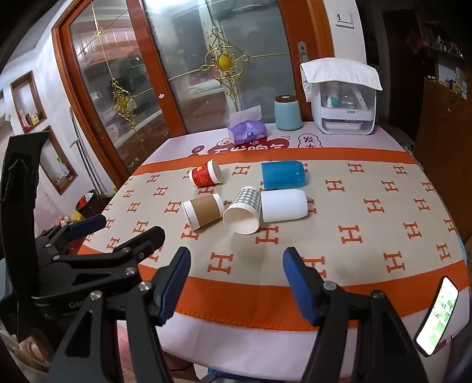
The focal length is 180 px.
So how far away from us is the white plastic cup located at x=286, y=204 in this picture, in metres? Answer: 0.339
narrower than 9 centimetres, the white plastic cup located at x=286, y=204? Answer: Yes.
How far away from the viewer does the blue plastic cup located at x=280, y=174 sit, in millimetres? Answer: 407
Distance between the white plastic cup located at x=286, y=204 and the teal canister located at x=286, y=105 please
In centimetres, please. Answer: 46.9
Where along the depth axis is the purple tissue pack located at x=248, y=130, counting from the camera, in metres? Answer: 0.638
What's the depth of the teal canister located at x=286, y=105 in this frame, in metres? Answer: 0.603
